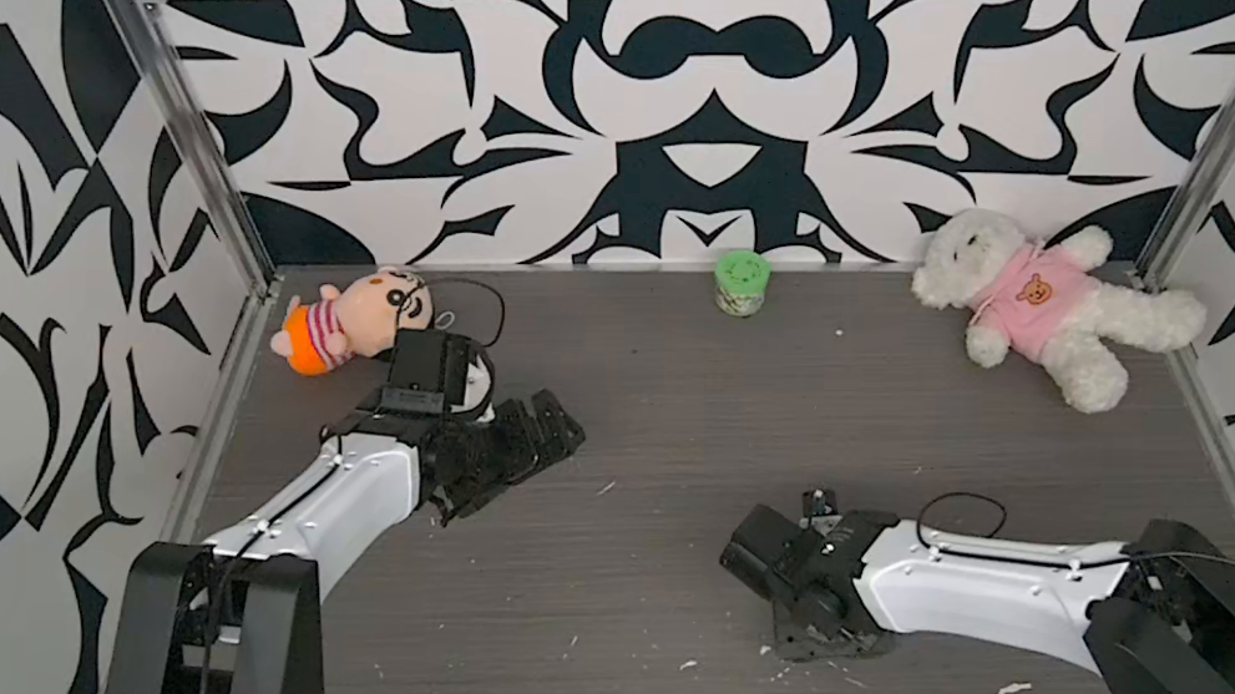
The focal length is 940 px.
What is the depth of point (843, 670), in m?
0.896
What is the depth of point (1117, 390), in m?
1.010
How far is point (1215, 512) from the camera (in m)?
1.025
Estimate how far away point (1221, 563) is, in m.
0.495
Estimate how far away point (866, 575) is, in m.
0.633
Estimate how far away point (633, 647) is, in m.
0.910
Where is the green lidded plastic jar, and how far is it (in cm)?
(742, 274), 115.5 cm
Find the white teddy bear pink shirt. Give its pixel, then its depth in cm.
(1041, 303), 108.7 cm
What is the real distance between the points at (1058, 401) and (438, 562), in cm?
69.1
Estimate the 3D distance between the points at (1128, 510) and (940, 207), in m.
0.425
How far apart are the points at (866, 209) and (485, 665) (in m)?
0.710
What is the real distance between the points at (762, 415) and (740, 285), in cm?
16.6
